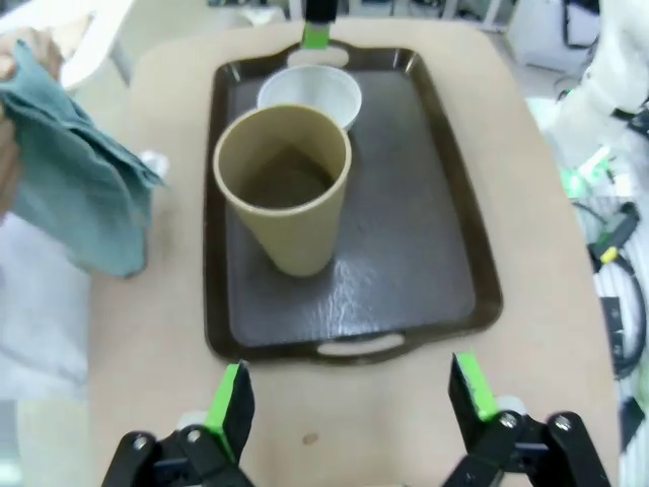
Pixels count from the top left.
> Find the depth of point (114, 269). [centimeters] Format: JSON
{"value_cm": 34.0}
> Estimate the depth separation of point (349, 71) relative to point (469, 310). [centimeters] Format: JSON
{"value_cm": 12.3}
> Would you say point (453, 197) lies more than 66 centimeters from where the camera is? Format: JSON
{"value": false}
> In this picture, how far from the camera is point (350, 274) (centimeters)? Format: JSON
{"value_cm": 36.4}
